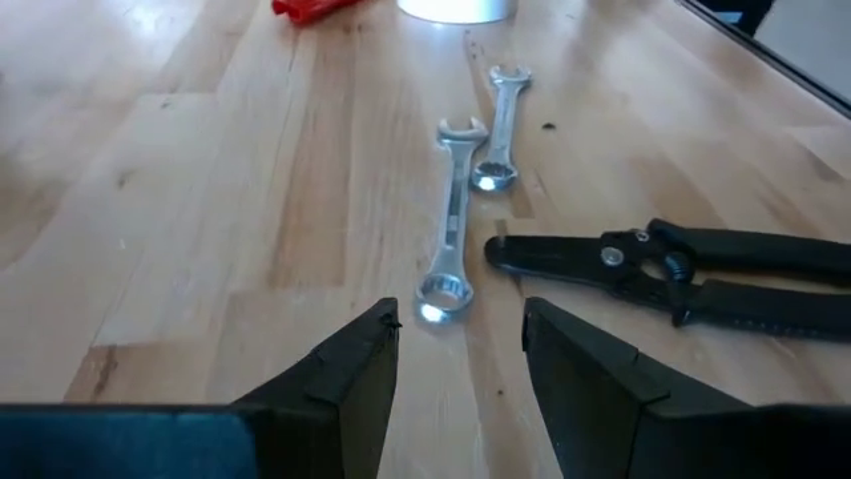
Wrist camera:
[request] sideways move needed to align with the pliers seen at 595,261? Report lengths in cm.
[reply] 5.6 centimetres right
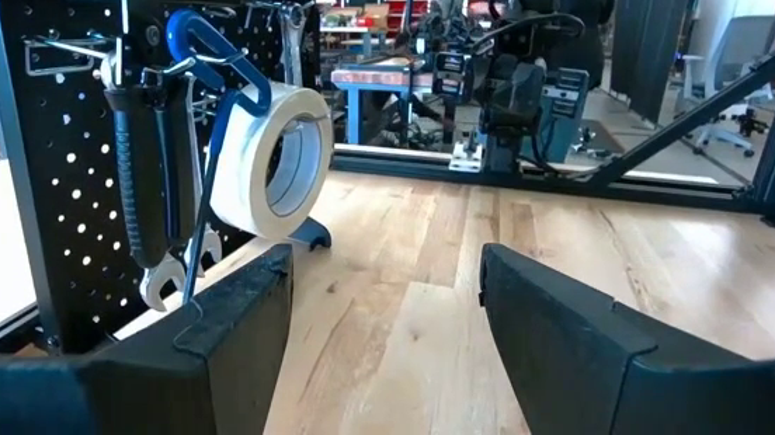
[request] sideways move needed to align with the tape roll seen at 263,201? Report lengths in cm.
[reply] 7.2 centimetres left
